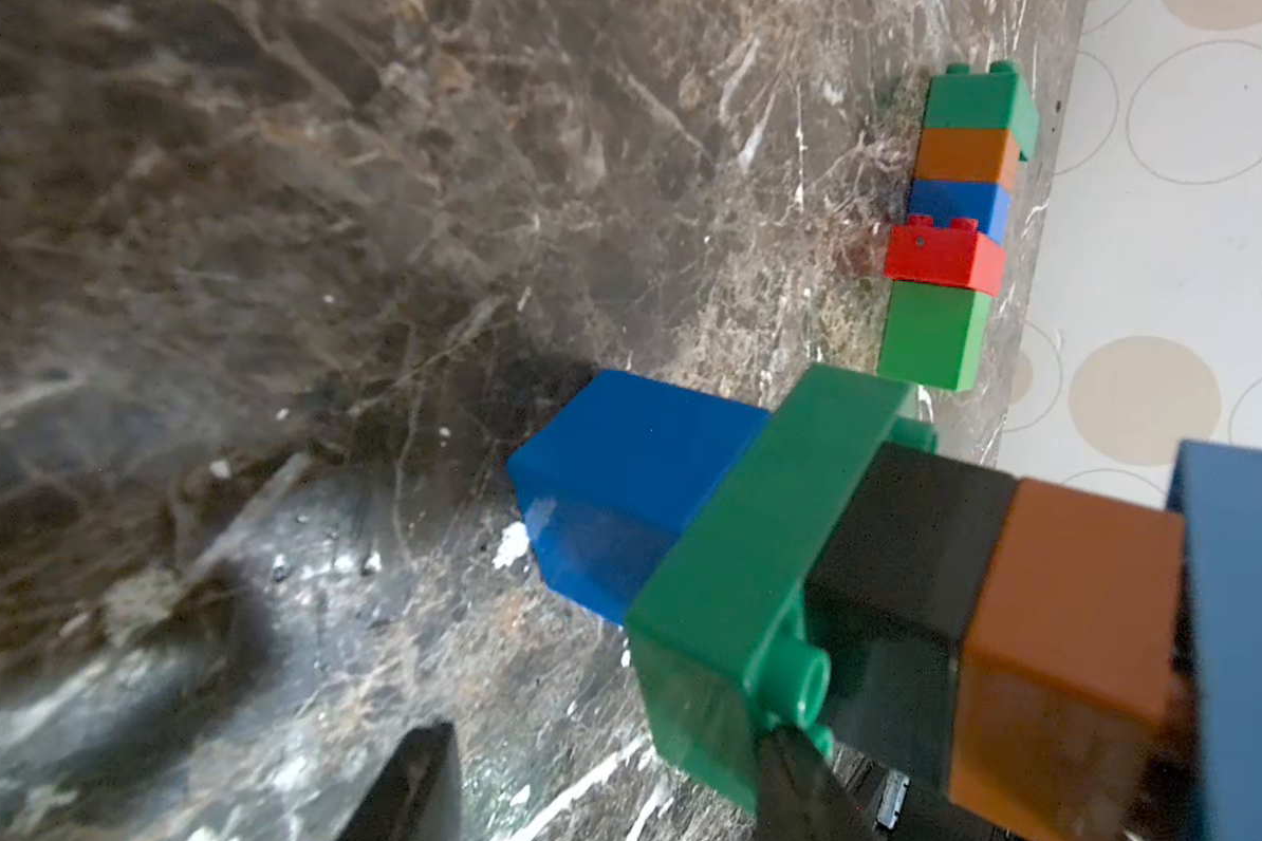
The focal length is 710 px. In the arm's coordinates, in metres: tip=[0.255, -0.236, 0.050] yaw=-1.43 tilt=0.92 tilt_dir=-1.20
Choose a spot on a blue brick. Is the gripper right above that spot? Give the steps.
Blue brick: pixel (620, 470)
Spot straight below the gripper: (407, 638)
Offset right in the image ≈ 0.031 m
Offset up in the image ≈ 0.024 m
Image right, in the arm's axes = (cos(yaw), sin(yaw)) = (cos(-1.43), sin(-1.43)) = (0.140, -0.990)
Image up, in the arm's axes = (-sin(yaw), cos(yaw)) = (0.990, 0.140)
Move = offset right × image right + offset up × image up = 0.031 × (0.140, -0.990) + 0.024 × (0.990, 0.140) = (0.028, -0.027) m
Target = tip + move = (0.255, -0.236) + (0.028, -0.027) = (0.283, -0.263) m
Length of the move = √(0.028² + (-0.027)²) = 0.039 m
Lined up (within 0.02 m)? 0.039 ≥ 0.02, so no
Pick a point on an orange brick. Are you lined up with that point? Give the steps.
Orange brick: pixel (1064, 690)
Spot straight below the gripper: (407, 638)
Offset right in the image ≈ 0.024 m
Offset up in the image ≈ 0.020 m, ignoring height (the point only appears below the landing spot because of the viewpoint)
Image right, in the arm's axes = (cos(yaw), sin(yaw)) = (cos(-1.43), sin(-1.43)) = (0.140, -0.990)
Image up, in the arm's axes = (-sin(yaw), cos(yaw)) = (0.990, 0.140)
Move = offset right × image right + offset up × image up = 0.024 × (0.140, -0.990) + 0.020 × (0.990, 0.140) = (0.023, -0.021) m
Target = tip + move = (0.255, -0.236) + (0.023, -0.021) = (0.278, -0.257) m
Length of the move = √(0.023² + (-0.021)²) = 0.031 m
Lined up (within 0.02 m)? 0.031 ≥ 0.02, so no
